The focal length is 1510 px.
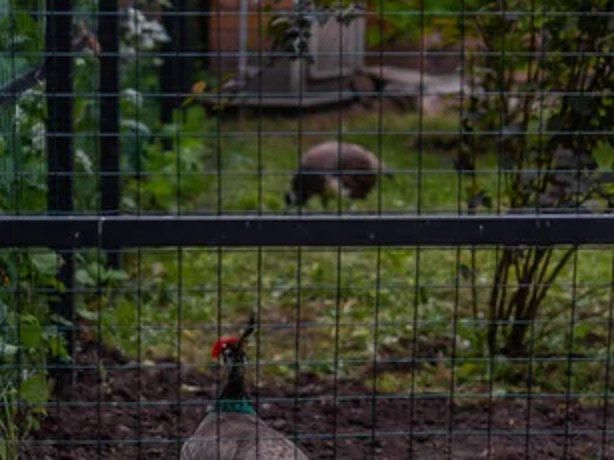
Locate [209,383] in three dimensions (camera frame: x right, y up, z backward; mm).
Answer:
(-378, -591, -5807)

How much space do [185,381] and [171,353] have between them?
0.34 metres

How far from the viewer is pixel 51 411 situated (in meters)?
5.13

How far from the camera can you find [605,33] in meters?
5.40

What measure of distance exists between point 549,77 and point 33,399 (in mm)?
2617

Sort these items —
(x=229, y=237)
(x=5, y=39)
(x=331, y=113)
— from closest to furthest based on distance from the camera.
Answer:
(x=229, y=237) < (x=5, y=39) < (x=331, y=113)

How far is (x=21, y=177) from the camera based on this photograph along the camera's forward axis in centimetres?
449

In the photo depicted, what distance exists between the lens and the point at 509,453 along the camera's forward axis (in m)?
4.93

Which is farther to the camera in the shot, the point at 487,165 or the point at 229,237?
the point at 487,165

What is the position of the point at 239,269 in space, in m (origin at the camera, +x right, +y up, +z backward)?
(-0.33, -0.19, -7.37)

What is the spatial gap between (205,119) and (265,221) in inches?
260

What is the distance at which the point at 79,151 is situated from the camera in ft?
20.5

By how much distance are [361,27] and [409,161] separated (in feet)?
5.14

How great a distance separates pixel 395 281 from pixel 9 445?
3275mm

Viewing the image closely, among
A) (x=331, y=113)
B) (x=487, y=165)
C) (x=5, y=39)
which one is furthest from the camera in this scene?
(x=331, y=113)

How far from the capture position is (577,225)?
114 inches

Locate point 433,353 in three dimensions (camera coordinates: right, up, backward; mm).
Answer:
(519, -507, -6235)

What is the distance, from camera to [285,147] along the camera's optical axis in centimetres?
1030

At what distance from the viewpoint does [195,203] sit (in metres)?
8.41

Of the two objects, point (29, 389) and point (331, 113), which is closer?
point (29, 389)

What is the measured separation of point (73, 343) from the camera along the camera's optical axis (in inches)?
210

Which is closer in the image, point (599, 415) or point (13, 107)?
point (13, 107)

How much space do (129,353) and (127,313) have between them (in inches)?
19.0
